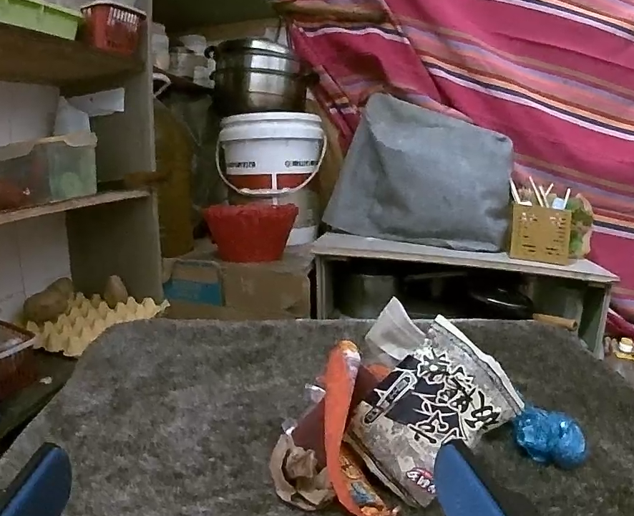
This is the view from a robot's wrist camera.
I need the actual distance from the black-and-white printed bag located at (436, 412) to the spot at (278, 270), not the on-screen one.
about 68 cm

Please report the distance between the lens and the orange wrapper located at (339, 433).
about 28 cm

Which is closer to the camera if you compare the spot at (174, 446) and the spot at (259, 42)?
the spot at (174, 446)

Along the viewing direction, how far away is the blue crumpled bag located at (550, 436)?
about 32 cm

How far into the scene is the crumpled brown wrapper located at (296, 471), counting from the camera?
about 28 cm

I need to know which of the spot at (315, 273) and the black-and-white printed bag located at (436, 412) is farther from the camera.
the spot at (315, 273)

